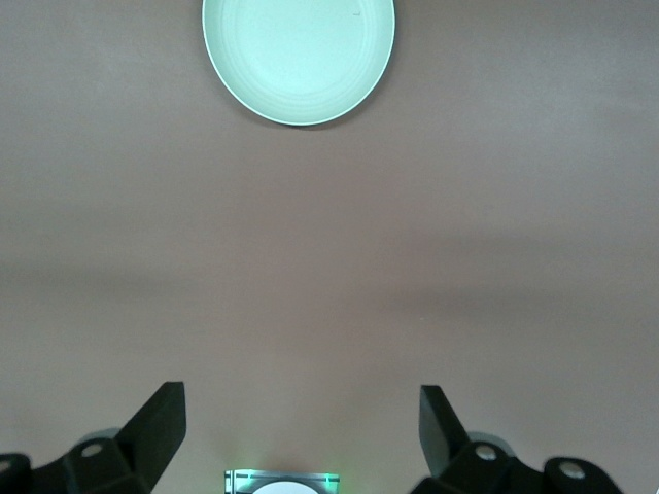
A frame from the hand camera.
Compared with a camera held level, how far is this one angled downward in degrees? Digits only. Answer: 74
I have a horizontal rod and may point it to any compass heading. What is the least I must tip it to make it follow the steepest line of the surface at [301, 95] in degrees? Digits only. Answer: 9
